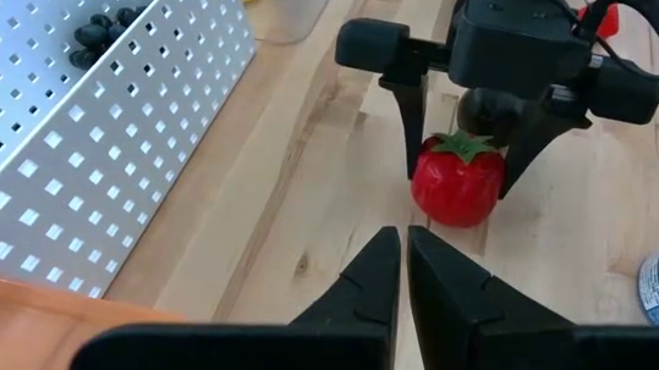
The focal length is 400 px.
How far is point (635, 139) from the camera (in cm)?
34.6
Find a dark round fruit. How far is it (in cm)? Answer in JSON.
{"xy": [89, 34], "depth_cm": 33.9}
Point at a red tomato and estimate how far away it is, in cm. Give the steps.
Location: (456, 186)
Endpoints: (414, 175), (498, 192)
Span in pixels = sqrt((498 - 414)^2 + (192 - 175)^2) = 86 px
True span: about 5.7 cm
Distance = focal length * true span / span in pixels = 400 * 5.7 / 86 = 26.5 cm
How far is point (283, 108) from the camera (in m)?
0.377
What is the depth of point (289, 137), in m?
0.357
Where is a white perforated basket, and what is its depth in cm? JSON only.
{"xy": [87, 137], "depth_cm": 24.0}
